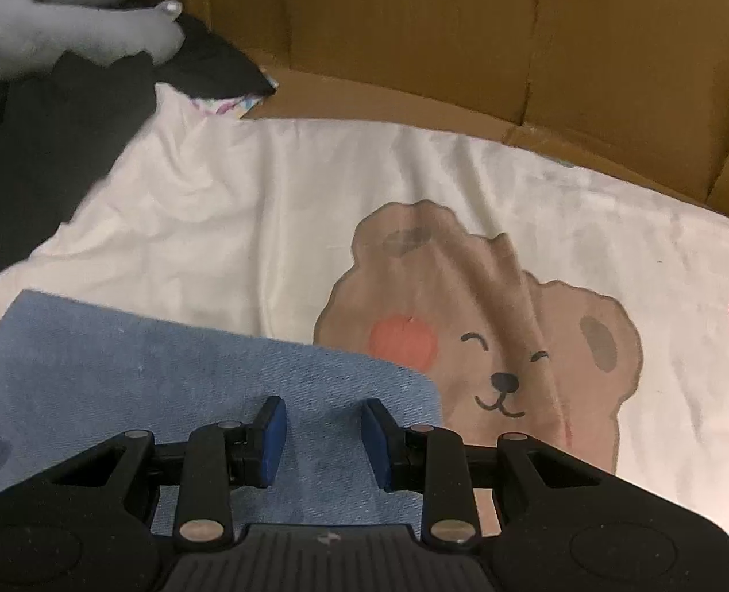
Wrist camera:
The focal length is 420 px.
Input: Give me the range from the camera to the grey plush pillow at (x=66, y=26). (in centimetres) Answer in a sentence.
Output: The grey plush pillow at (x=66, y=26) sits 28.5 centimetres from the camera.
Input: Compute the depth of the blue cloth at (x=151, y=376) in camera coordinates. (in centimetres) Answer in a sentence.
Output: In camera coordinates, the blue cloth at (x=151, y=376) has a depth of 15.1 centimetres.
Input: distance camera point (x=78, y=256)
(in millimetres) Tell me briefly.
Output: Along the camera's viewing axis, point (x=78, y=256) is 283 millimetres out.
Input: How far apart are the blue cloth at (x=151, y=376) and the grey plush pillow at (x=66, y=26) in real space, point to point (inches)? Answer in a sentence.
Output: The vector from the blue cloth at (x=151, y=376) to the grey plush pillow at (x=66, y=26) has a length of 15.4 inches.
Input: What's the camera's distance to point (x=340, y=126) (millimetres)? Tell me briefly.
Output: In camera coordinates, point (x=340, y=126) has a depth of 370 millimetres.
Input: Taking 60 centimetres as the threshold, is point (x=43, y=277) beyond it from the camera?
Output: No
